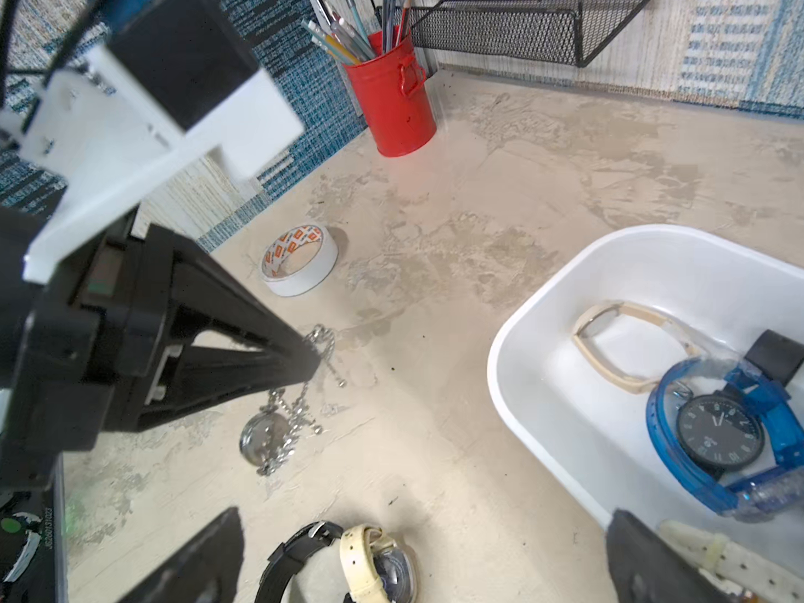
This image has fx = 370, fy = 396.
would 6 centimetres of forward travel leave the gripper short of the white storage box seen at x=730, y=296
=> Yes
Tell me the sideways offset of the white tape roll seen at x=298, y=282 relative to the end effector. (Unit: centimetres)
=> Looks like 14.5 centimetres left.
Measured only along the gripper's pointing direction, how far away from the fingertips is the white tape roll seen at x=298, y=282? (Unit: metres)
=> 0.326 metres.
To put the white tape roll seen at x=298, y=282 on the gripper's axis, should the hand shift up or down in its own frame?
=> It's down in the gripper's frame.
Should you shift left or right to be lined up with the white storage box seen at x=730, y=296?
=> That's right.
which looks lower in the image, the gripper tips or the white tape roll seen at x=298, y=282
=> In the image, the gripper tips appear lower than the white tape roll seen at x=298, y=282.
